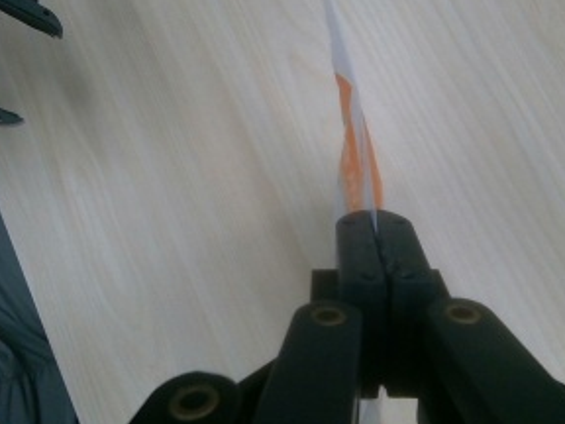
measured depth of the spot at 163,158 ... 32.2 cm
the spot at 201,177 distance from lens ... 31.7 cm
real distance the spot at 142,101 to the spot at 257,83 ... 8.7 cm
